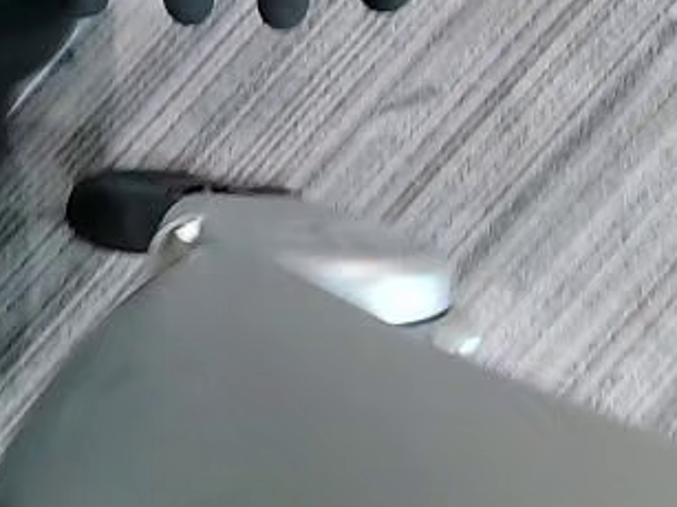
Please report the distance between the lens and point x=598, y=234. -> Roughly 590 mm.
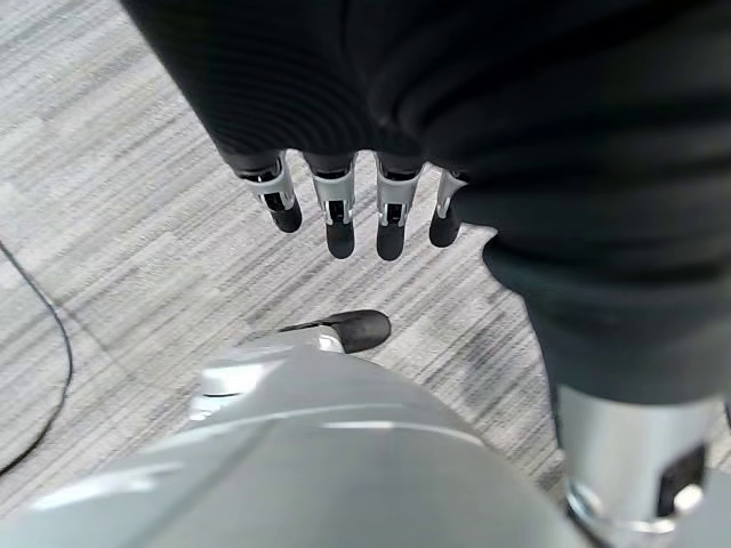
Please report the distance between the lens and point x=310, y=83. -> Roughly 67 mm.
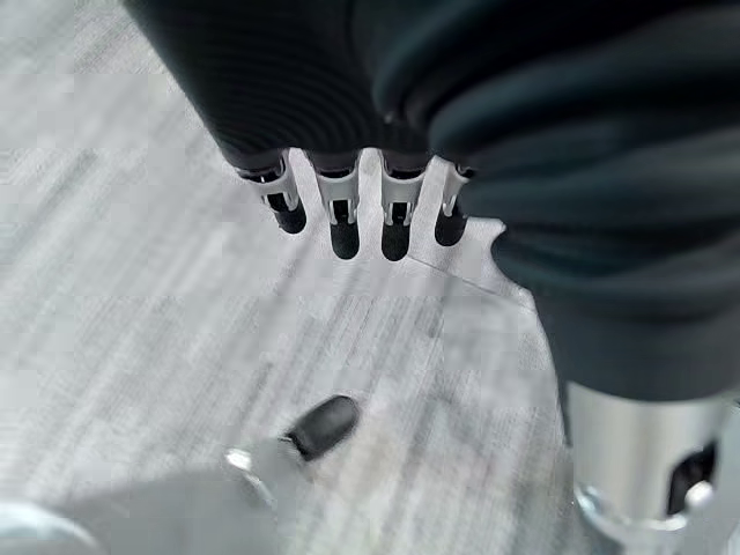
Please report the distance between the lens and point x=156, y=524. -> Roughly 207 mm.
